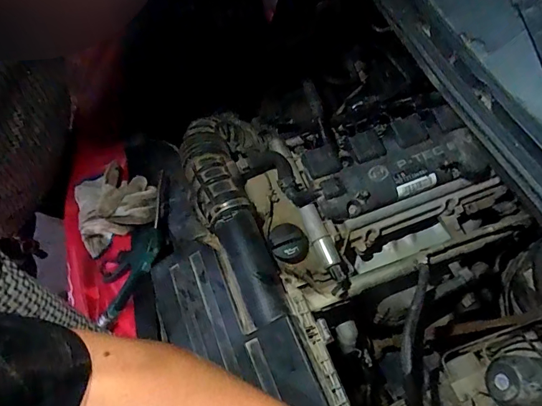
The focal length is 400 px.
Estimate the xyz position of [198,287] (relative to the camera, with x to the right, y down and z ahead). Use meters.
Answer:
(-0.102, 0.119, 0.569)

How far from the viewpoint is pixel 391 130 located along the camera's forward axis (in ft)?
2.265

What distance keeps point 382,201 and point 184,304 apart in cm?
34.4

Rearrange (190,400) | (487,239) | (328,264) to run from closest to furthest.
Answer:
(190,400) < (328,264) < (487,239)

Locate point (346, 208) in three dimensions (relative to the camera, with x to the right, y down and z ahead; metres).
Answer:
(0.119, 0.009, 0.640)

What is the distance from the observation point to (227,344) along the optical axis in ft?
1.705

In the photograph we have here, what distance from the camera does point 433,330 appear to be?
89.6 cm

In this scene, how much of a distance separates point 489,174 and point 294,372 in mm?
485

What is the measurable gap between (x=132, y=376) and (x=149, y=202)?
1.384 feet

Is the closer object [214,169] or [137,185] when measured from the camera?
[214,169]

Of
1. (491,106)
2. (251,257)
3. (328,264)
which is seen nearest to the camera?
(491,106)

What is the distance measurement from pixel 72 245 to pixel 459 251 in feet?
2.163

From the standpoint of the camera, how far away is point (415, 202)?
675 mm

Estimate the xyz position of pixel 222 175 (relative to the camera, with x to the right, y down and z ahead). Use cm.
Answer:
(-7.3, -4.1, 61.0)

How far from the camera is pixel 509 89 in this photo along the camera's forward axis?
0.482 m

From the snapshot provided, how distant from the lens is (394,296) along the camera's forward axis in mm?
749

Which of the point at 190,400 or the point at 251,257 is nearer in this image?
the point at 190,400

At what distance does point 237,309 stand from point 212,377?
0.195 m

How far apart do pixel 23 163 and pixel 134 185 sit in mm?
163

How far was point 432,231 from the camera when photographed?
0.776 m

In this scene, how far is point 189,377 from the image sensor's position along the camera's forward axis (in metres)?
0.316

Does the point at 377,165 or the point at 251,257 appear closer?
the point at 251,257

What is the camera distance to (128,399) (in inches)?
11.09
